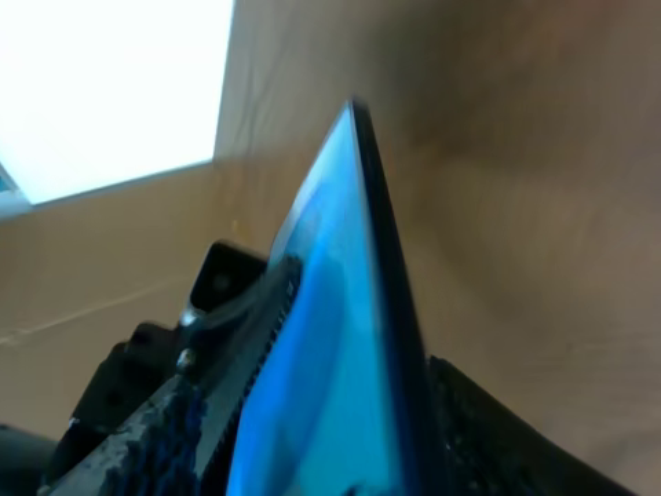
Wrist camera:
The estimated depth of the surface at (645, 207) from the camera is 20.6 centimetres.
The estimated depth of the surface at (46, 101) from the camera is 55.7 centimetres.
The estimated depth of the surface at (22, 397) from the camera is 66.9 centimetres.
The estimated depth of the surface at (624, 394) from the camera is 24.3 centimetres.
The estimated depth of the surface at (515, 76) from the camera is 24.1 centimetres.
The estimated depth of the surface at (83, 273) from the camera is 75.2 centimetres.
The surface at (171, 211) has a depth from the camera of 84.0 centimetres.
